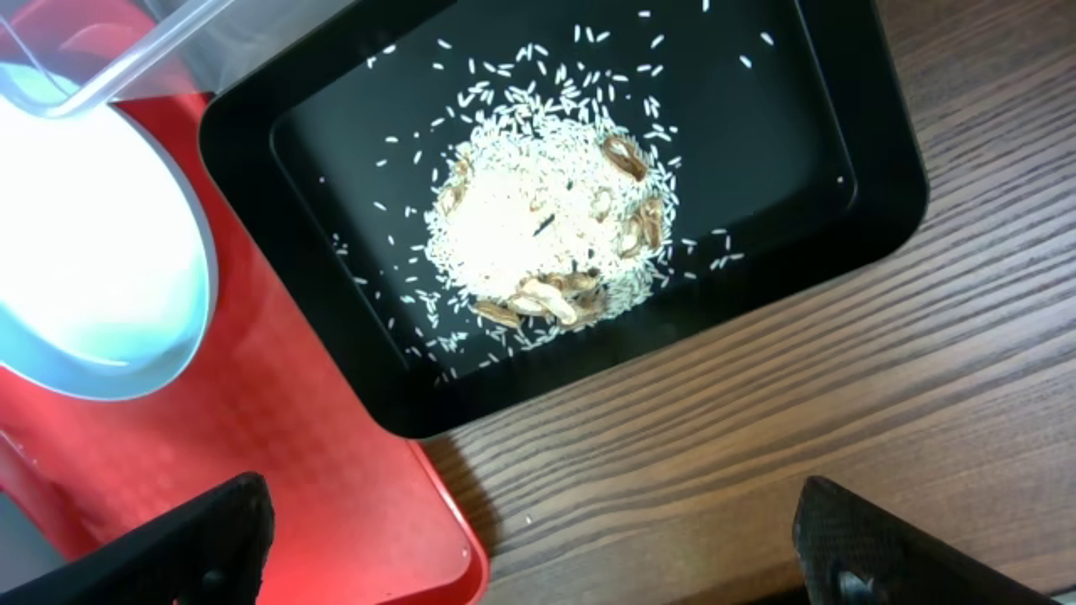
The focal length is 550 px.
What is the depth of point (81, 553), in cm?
39.7
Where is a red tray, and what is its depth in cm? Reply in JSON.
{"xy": [259, 412], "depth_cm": 33.7}
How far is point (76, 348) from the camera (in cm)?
33.4
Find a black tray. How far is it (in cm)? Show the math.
Pixel: (801, 175)
Edge pixels: (274, 266), (881, 32)
Span in the image = √((881 - 274)² + (266 - 32)²) = 651 px
Real span ≈ 27.1 cm
Depth = focal length × real span / span in the image = 550 × 27.1 / 651 = 22.9 cm
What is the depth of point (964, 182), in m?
0.245
